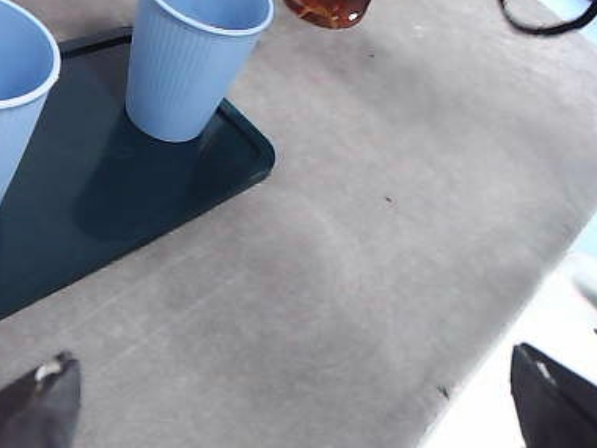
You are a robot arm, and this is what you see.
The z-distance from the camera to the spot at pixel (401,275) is 50.4 cm.
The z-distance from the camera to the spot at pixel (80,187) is 42.8 cm.
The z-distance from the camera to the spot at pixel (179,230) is 44.7 cm.
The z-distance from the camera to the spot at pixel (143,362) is 38.1 cm.
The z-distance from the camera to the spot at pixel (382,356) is 45.1 cm.
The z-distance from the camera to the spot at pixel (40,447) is 10.6 cm.
